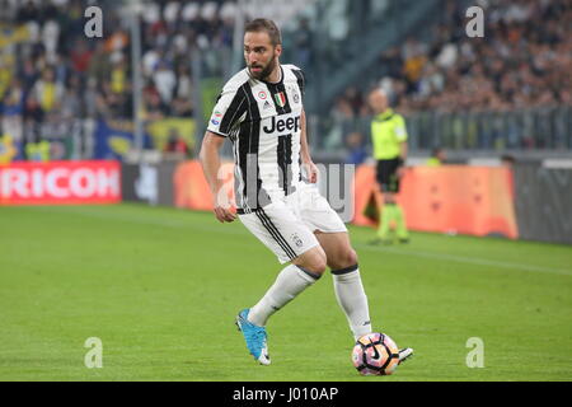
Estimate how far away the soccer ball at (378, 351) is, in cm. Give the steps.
Opposite edges: (351, 354), (399, 354)
Actual size ≈ 29.7 cm
Size in the image = 399 - 351 = 48 px
Focal length ≈ 2600 px
Distance from the camera = focal length · actual size / size in the image = 2600 · 29.7 / 48 = 1608.8 cm
